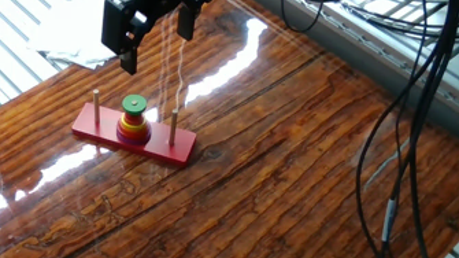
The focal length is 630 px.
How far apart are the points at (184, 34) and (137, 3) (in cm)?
12.1
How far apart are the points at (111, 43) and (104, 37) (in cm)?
1.0
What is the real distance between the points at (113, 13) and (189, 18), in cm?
12.6
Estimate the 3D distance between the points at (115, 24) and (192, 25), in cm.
12.6
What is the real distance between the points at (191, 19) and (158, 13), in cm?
7.7
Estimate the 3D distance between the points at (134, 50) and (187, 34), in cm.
9.3
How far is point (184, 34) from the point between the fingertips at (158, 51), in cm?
4.2
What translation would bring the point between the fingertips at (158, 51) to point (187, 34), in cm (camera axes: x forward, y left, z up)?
1.2, -3.5, 2.2
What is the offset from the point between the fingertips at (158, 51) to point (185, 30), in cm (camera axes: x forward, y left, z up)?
0.9, -3.3, 2.6
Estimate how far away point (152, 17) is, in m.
0.67
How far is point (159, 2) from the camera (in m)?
0.66
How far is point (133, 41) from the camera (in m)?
0.68
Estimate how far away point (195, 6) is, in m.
0.72
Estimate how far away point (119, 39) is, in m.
0.66
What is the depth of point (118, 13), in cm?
63.8
